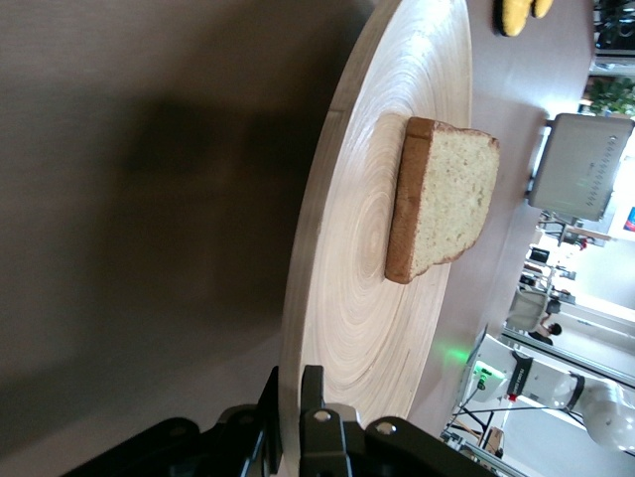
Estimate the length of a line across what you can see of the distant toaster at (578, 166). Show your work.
True span: about 24.4 cm
Edge pixels: (562, 215), (596, 117)
Span in pixels = sqrt((596 - 562)^2 + (215 - 117)^2) = 104 px
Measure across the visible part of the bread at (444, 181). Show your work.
True span: about 9.8 cm
Edge pixels: (428, 268), (455, 127)
Span in pixels = sqrt((455 - 428)^2 + (268 - 127)^2) = 144 px
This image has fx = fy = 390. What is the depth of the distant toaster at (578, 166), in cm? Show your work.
Depth = focal length * true span / span in pixels = 390 * 24.4 / 104 = 91.5 cm
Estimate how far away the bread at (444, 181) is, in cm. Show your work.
Depth = focal length * true span / span in pixels = 390 * 9.8 / 144 = 26.5 cm
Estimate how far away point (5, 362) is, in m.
0.12
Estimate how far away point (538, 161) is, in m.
1.01
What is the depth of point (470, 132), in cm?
26.9
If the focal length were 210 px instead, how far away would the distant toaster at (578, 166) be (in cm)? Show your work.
Depth = focal length * true span / span in pixels = 210 * 24.4 / 104 = 49.3 cm
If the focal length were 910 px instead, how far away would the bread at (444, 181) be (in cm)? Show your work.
Depth = focal length * true span / span in pixels = 910 * 9.8 / 144 = 61.9 cm
